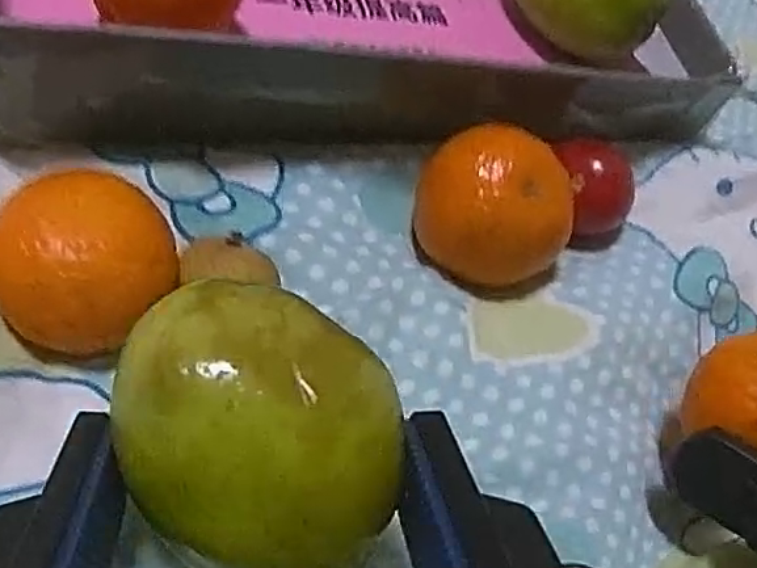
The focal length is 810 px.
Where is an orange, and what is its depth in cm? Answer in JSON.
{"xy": [79, 251], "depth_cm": 14.6}
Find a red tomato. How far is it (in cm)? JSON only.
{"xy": [604, 186], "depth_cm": 20.1}
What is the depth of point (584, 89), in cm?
20.2
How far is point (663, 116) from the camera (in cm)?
22.5
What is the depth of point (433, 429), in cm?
11.3
